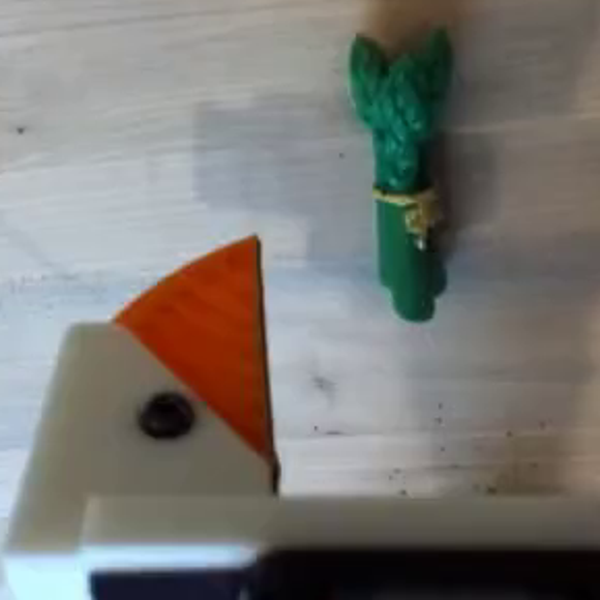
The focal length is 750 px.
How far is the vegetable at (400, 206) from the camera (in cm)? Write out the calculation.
Real size ≈ 9.6 cm
Endpoints: (400, 50), (400, 317)
Apparent size = 317 − 50 = 267 px
Depth = focal length × real size / apparent size = 750 × 9.6 / 267 = 27.0 cm
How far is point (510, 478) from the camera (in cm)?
33.4
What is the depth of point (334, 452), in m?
0.339
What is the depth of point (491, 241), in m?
0.287
